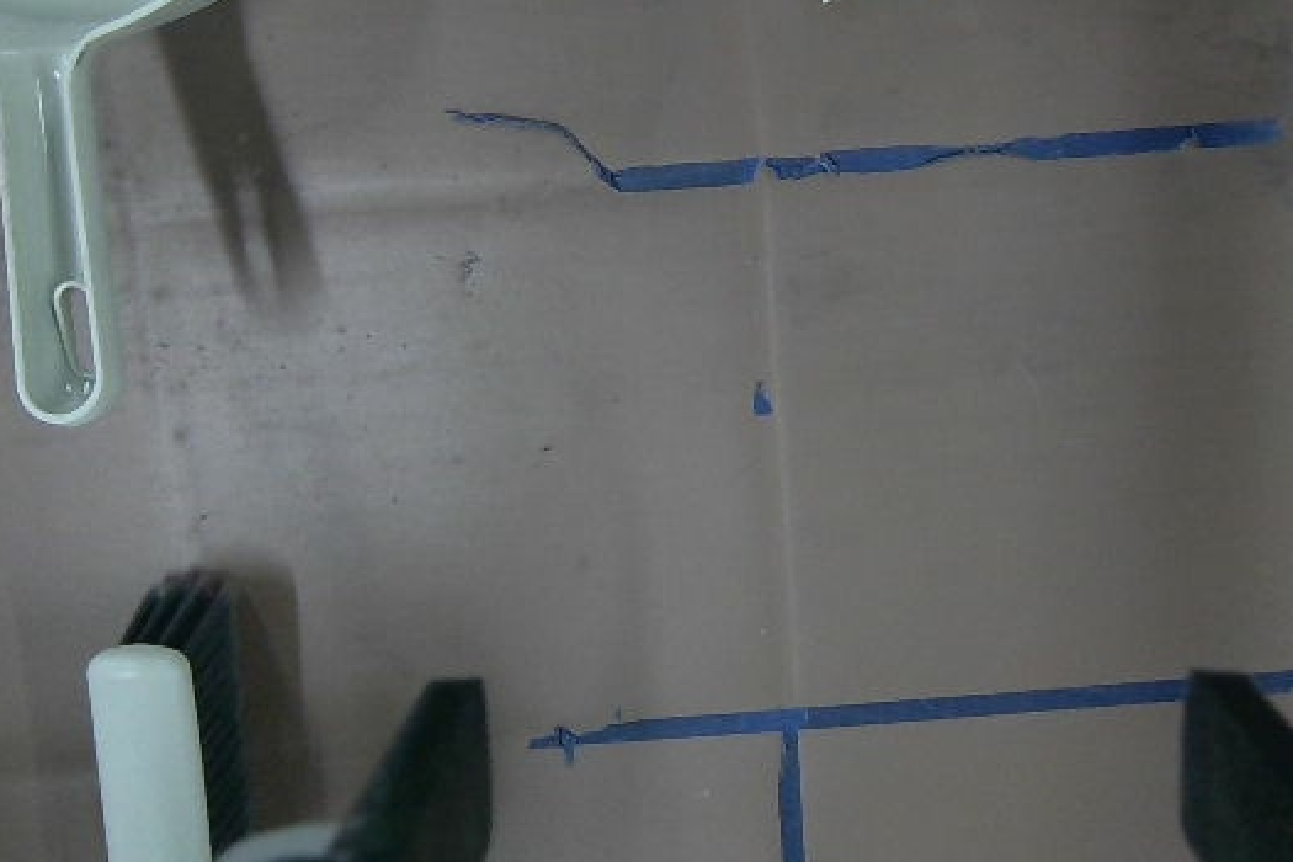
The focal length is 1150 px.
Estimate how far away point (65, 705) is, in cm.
49.6
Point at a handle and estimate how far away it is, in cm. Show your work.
Pixel: (60, 279)
Edge pixels: (29, 52), (76, 423)
Size in pixels = √((76 − 29)² + (423 − 52)²) = 374 px
Physical size ≈ 12.9 cm
Depth = focal length × physical size ÷ size in pixels = 1150 × 12.9 ÷ 374 = 39.7 cm
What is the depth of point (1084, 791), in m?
0.507
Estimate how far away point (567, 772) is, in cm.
50.2
